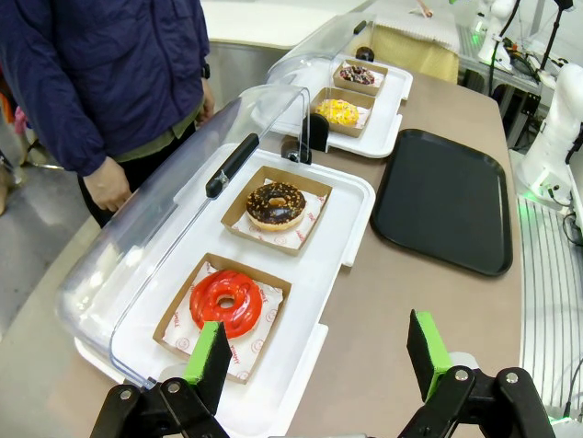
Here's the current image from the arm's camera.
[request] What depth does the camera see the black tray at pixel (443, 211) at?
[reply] About 56.4 cm.
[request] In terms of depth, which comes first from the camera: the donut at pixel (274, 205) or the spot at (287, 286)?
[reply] The spot at (287, 286).
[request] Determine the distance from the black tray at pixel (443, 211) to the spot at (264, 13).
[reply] About 127.4 cm.
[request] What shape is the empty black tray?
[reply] Rectangular with rounded corners
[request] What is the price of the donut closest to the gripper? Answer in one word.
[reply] Unknown
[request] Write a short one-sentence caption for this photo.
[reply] A robot gripper reaches over a table where donuts in cardboard boxes sit on white trays with clear lids.
